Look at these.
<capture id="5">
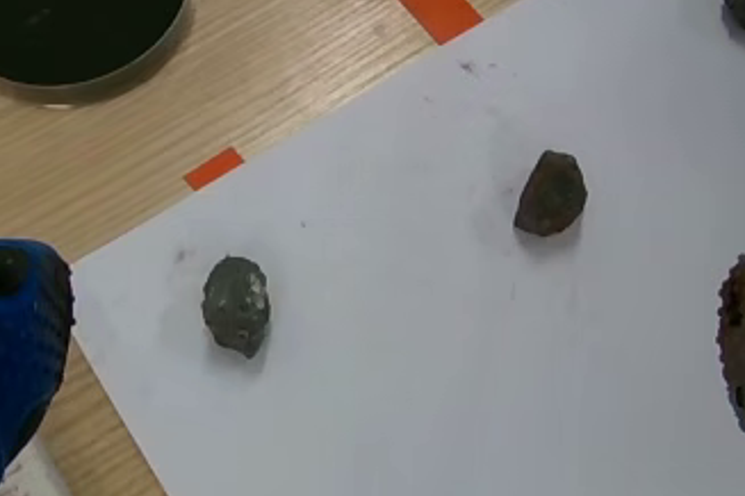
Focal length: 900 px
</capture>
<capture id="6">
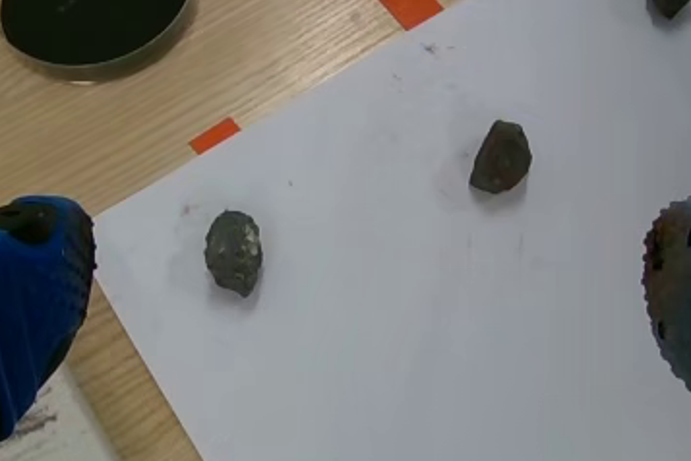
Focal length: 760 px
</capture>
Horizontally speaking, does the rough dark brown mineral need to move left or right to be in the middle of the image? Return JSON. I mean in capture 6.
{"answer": "right"}
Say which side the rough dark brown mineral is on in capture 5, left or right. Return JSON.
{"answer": "right"}
